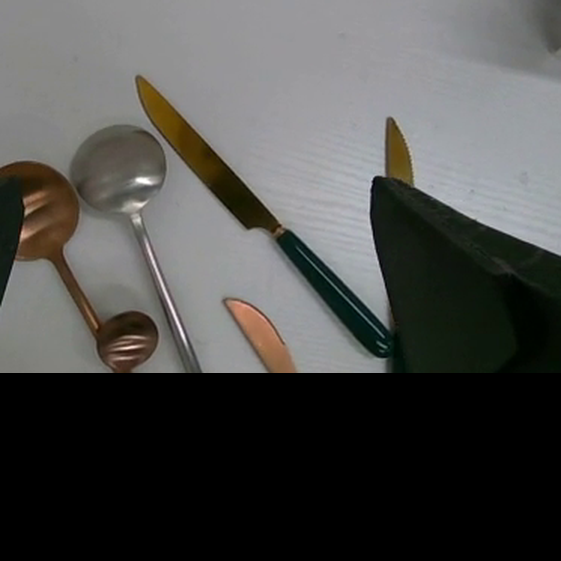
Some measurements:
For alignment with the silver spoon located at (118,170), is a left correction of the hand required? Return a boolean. True
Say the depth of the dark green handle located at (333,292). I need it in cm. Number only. 30.4
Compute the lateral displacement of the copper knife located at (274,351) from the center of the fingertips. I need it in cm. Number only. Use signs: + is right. +3.6
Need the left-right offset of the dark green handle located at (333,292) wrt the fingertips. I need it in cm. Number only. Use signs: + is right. +6.7
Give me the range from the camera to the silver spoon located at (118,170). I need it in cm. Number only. 30.3
